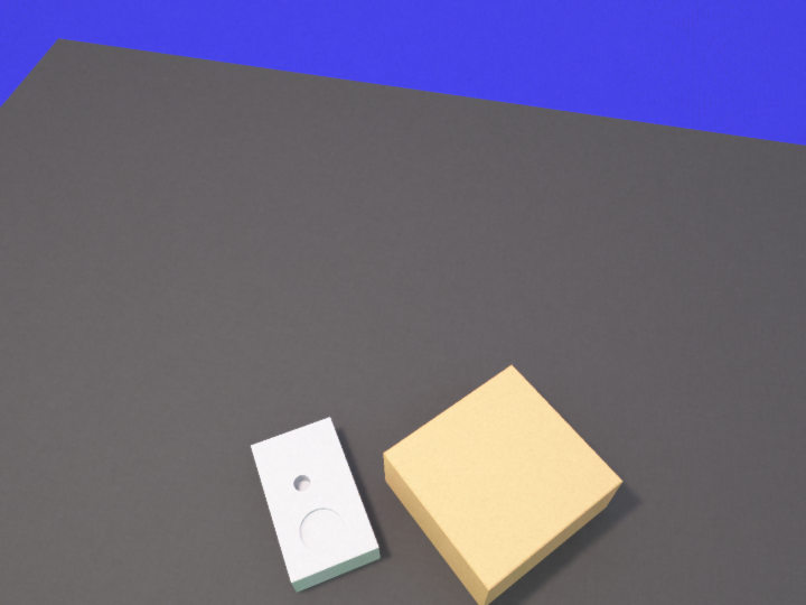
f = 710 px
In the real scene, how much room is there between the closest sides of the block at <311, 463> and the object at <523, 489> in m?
0.020

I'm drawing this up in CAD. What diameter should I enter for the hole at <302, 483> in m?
0.010

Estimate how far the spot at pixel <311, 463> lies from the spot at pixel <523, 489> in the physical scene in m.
0.126

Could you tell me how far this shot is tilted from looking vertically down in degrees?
35

